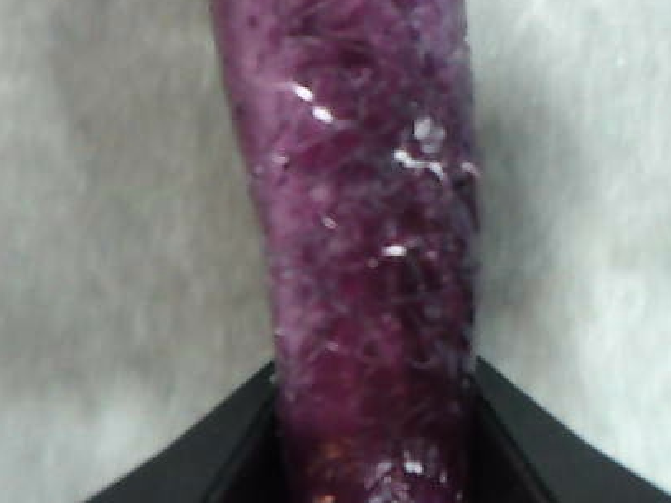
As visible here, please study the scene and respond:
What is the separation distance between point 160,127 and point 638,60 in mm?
91

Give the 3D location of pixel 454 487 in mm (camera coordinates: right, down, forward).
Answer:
(16, 32, 102)

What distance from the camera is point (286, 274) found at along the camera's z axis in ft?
0.325

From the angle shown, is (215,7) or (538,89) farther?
(538,89)

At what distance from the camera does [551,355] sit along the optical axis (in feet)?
0.472

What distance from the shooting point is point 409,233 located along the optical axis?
9.6cm

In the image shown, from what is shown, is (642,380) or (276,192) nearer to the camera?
(276,192)

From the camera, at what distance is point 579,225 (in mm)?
143

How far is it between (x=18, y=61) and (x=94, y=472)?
2.95 inches

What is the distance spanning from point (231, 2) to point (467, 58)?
0.032m

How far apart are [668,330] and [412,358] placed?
7.3 cm

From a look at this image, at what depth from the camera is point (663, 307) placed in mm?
144

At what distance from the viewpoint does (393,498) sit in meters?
0.098

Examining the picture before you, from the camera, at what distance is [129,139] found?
0.137m

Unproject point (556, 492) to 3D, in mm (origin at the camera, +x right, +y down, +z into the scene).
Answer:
(25, 27, 84)

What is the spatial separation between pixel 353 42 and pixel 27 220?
0.075 metres

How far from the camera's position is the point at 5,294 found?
13.8cm

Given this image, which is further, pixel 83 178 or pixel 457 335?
pixel 83 178

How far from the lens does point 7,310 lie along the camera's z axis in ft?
0.453

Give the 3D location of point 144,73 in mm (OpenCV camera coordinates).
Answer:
(-34, -32, 137)
